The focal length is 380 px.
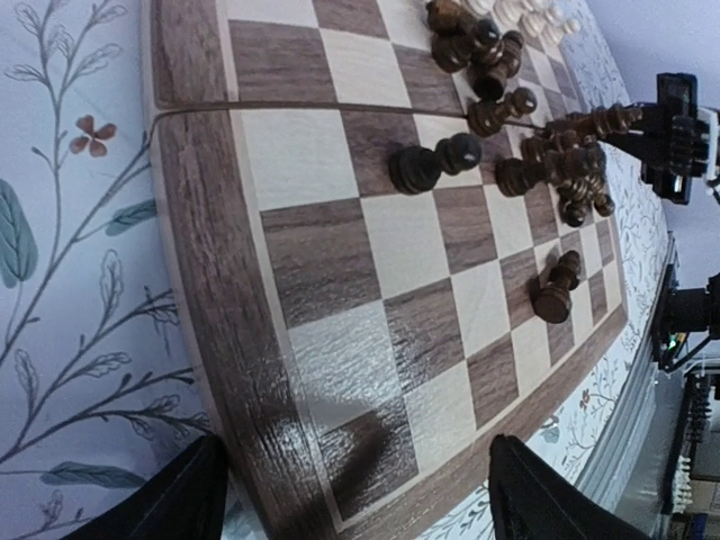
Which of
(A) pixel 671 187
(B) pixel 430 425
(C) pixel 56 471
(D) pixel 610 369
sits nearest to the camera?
(C) pixel 56 471

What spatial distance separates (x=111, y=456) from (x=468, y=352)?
12.6cm

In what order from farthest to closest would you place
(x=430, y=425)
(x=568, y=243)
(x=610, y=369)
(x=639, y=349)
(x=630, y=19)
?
1. (x=630, y=19)
2. (x=639, y=349)
3. (x=610, y=369)
4. (x=568, y=243)
5. (x=430, y=425)

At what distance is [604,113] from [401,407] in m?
0.192

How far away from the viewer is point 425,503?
0.393ft

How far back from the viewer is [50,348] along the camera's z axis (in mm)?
78

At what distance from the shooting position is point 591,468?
0.249 meters

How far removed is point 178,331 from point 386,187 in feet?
0.260

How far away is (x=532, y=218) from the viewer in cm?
17.9

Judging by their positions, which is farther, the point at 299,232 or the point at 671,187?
the point at 671,187

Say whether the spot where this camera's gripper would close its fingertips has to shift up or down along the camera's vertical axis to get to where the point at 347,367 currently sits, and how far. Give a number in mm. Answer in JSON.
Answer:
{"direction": "up", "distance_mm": 22}

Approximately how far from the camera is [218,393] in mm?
88

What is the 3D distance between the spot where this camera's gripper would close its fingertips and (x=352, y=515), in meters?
0.028

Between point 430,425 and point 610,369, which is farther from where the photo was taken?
point 610,369

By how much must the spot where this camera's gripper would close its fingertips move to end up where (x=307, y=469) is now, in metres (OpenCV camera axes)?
(-0.014, 0.006, 0.004)

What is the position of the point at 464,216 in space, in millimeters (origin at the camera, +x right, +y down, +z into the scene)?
(42, -19, 146)

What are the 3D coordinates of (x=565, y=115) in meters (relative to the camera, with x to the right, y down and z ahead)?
(0.144, -0.103, 0.225)

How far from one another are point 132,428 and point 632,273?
1.435 ft

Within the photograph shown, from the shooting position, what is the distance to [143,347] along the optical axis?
0.093 m

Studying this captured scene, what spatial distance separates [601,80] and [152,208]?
51.0 cm

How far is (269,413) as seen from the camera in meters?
0.094

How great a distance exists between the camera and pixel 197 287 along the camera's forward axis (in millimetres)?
89

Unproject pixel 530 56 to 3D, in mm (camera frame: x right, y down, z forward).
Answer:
(111, -132, 203)

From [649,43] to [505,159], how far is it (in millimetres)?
573

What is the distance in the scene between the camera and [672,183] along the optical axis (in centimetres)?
23.0

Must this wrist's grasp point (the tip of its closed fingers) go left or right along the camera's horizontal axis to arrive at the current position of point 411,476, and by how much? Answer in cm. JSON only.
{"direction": "right", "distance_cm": 1.8}

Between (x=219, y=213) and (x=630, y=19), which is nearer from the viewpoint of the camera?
(x=219, y=213)
